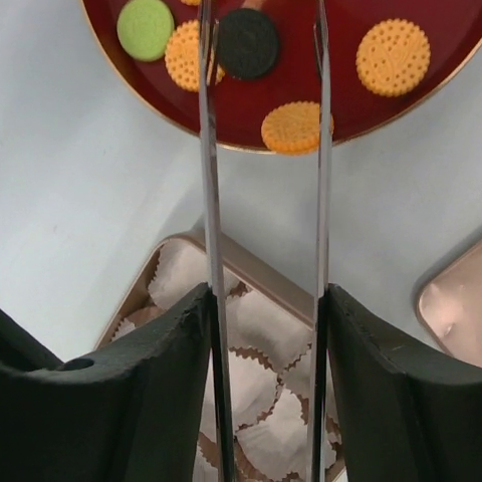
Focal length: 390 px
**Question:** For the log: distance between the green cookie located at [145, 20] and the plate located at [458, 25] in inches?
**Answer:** About 8.7 inches apart.

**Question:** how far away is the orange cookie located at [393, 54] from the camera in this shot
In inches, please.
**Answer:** It's 10.3 inches away.

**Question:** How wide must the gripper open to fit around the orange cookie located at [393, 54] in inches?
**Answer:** I'd say 1.9 inches.

